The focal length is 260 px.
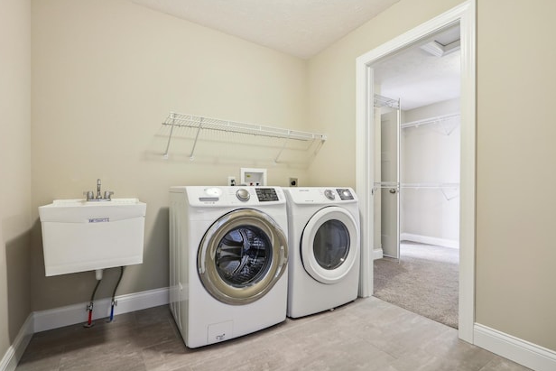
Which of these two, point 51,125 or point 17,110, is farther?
point 51,125

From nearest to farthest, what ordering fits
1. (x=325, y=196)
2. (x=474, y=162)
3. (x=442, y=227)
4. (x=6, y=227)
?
1. (x=6, y=227)
2. (x=474, y=162)
3. (x=325, y=196)
4. (x=442, y=227)

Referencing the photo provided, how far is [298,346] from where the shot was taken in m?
1.52

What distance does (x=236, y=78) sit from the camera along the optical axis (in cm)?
242

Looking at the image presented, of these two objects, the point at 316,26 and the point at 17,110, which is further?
the point at 316,26

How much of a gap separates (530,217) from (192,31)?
8.60 ft

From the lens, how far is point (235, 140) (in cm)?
242

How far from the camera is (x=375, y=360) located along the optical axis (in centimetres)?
140

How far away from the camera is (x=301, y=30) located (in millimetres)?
2322

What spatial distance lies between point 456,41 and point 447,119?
5.90 ft

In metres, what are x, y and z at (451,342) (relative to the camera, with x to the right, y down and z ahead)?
(1.02, 0.92, 1.55)

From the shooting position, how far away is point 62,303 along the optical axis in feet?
5.66

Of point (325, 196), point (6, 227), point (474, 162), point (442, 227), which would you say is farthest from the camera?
point (442, 227)

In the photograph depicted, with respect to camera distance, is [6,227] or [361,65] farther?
[361,65]

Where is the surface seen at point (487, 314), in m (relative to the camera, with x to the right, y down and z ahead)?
(1.17, 0.72, 1.48)

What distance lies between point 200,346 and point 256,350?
31 centimetres

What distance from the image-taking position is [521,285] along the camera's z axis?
4.48 ft

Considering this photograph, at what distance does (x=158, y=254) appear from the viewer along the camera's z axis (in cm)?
207

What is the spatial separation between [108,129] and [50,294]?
1152 millimetres

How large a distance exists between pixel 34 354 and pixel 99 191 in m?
0.95

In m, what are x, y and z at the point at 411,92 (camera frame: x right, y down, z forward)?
(1.96, -1.37, 3.88)

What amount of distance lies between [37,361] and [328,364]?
151cm

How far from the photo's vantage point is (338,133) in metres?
2.48
